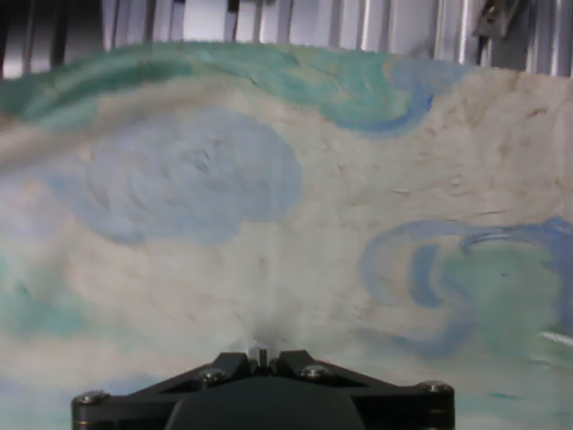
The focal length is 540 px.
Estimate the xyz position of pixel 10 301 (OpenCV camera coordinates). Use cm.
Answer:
(-18.4, 5.7, 35.6)

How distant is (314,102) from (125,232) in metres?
0.17

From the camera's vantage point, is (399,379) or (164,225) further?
(399,379)

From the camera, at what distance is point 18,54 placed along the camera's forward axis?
367 mm

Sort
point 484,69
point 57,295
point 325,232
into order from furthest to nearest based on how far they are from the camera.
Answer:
point 484,69
point 325,232
point 57,295

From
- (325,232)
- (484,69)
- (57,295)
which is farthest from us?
(484,69)

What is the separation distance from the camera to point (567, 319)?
1.400 feet

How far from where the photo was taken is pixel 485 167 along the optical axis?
16.53 inches

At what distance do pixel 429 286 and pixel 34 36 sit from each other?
33.5 centimetres

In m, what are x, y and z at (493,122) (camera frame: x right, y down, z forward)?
(0.160, -0.072, 0.422)

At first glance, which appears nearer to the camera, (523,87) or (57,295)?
(57,295)

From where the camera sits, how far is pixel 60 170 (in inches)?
14.38

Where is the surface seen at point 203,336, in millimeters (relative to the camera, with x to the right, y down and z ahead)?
(-58, 85, 378)

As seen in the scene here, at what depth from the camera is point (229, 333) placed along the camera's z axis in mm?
382

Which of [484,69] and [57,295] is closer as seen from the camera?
[57,295]

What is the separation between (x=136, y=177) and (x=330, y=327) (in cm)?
17.5

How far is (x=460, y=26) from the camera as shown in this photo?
42.4 centimetres

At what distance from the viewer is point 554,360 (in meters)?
0.42

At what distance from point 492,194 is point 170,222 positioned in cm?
24.5

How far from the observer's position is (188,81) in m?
0.38

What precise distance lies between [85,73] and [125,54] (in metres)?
0.03

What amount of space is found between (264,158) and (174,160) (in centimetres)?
6.4

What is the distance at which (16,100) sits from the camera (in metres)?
0.36
